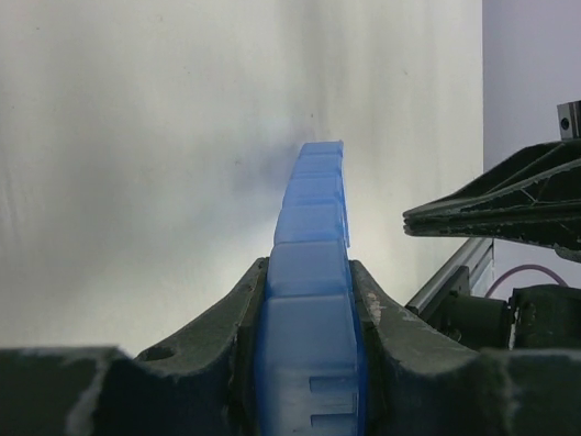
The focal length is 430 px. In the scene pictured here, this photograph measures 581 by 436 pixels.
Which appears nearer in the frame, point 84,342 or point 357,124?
point 84,342

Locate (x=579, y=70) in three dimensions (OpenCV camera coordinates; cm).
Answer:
(41.7, -21.2, 58.7)

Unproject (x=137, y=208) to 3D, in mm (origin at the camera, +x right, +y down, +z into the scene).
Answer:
(-56, -4, 160)

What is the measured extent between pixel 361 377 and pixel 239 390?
25 millimetres

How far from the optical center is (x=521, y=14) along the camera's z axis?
2.011 feet

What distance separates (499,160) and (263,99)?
582mm

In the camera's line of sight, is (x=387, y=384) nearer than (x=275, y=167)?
Yes

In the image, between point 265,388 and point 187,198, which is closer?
point 265,388

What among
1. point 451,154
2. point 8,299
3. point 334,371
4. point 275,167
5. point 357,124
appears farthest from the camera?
point 451,154

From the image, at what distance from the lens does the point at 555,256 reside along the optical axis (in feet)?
2.184

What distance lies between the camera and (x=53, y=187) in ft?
0.444

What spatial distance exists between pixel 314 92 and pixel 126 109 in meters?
0.126

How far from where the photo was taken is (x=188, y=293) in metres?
0.180

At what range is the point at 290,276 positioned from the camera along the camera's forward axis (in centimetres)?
11.5

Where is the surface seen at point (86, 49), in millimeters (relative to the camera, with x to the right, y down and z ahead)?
(-66, -55, 142)

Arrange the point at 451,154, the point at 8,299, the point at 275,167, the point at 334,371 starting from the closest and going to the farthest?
the point at 334,371 < the point at 8,299 < the point at 275,167 < the point at 451,154

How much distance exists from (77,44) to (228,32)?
2.86 inches

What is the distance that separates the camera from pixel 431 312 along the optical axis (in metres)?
0.421

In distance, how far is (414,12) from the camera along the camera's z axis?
1.244 feet

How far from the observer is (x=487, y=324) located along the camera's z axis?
16.70 inches

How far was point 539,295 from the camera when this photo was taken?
40.0 centimetres

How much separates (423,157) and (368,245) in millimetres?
141

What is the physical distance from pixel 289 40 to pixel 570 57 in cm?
56.0
